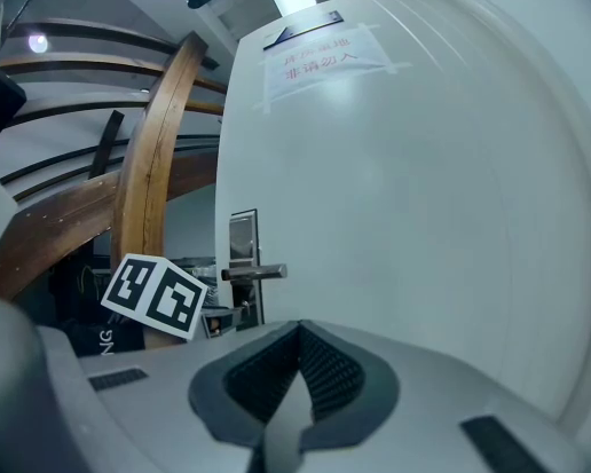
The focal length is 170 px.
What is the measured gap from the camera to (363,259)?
0.255 metres

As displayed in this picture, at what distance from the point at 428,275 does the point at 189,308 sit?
0.318 metres

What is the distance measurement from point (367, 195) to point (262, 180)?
20.5 centimetres

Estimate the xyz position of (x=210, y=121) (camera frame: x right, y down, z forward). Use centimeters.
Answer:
(-138.9, -183.7, 233.0)

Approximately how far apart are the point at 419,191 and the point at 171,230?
7.020 ft

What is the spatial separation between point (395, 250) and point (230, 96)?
60.0cm

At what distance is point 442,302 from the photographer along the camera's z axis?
7.88 inches

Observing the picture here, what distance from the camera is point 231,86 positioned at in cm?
43.4

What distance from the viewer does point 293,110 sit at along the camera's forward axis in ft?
1.074

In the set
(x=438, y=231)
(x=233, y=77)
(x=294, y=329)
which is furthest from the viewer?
(x=233, y=77)

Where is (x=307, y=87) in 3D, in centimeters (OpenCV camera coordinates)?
(2.5, -33.8, 31.9)

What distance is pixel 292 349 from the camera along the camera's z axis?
0.328 feet

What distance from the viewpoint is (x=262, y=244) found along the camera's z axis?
330mm

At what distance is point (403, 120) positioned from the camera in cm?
23.7

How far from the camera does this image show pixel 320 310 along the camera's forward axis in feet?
0.907

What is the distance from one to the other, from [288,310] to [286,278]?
0.059 metres

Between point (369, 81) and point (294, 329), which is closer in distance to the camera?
point (294, 329)

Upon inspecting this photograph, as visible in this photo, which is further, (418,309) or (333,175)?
(333,175)

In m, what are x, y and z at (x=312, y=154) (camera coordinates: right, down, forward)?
(0.030, -0.154, 0.302)

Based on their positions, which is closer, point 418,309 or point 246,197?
point 418,309

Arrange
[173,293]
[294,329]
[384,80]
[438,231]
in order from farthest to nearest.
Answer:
[384,80] → [438,231] → [173,293] → [294,329]

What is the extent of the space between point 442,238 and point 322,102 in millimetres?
339

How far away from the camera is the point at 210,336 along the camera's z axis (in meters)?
0.203
